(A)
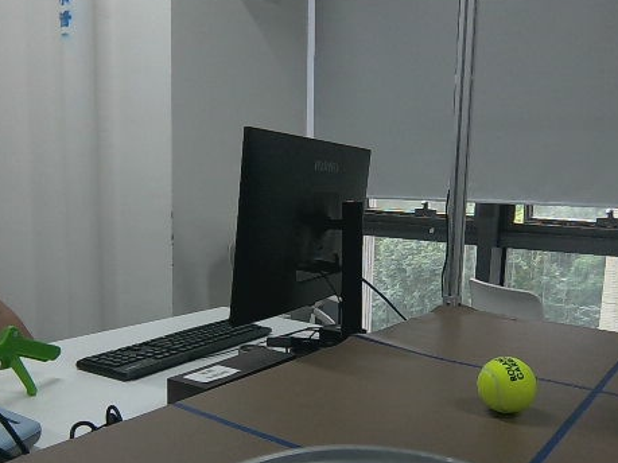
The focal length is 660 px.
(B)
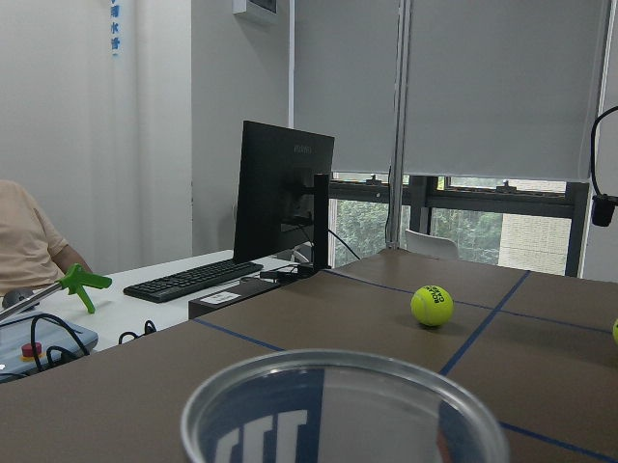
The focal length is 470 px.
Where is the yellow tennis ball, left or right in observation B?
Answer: Right.
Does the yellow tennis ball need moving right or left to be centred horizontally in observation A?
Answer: Left.
